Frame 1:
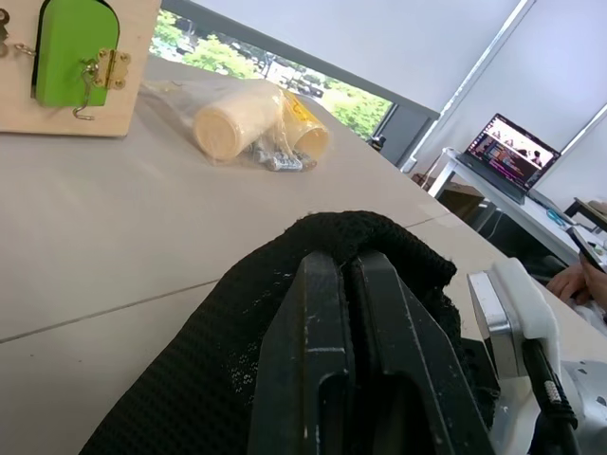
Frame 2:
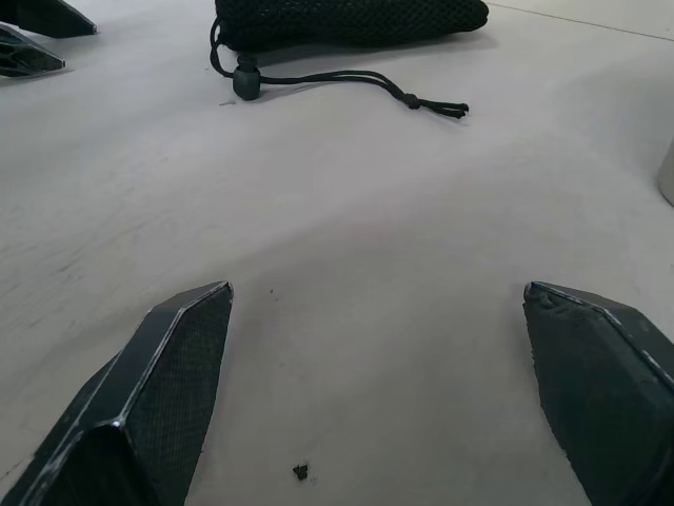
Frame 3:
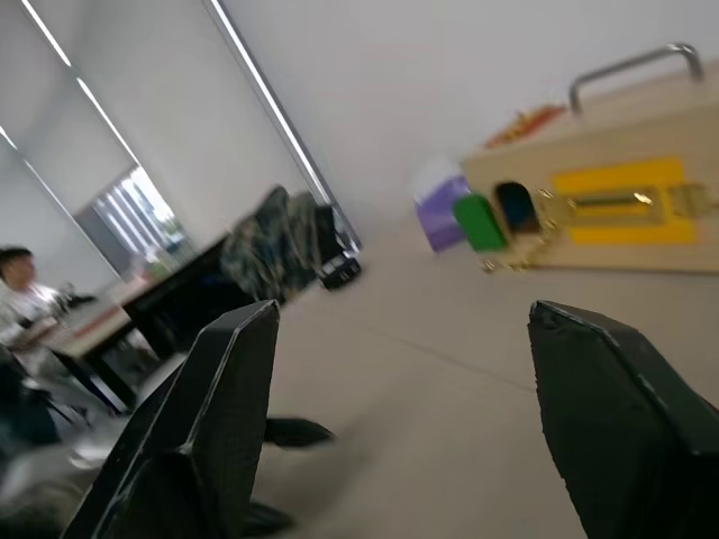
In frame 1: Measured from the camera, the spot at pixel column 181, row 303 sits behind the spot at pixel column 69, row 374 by 5.7 cm.
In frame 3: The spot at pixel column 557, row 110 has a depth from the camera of 41.5 cm.
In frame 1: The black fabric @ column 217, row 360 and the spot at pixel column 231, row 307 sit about 1.5 cm from each other.
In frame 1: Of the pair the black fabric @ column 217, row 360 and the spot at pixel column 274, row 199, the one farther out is the spot at pixel column 274, row 199.
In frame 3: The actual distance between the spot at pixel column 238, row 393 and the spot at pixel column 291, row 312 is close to 65.7 cm.
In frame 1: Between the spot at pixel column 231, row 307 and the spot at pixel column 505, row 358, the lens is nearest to the spot at pixel column 231, row 307.
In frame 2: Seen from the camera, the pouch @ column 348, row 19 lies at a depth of 22.3 cm.
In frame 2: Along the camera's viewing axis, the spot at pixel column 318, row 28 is 22.4 cm out.
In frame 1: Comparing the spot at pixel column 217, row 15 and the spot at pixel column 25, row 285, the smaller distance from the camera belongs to the spot at pixel column 25, row 285.
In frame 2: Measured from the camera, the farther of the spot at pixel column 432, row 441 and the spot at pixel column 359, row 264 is the spot at pixel column 359, row 264.
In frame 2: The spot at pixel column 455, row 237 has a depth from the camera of 12.5 cm.
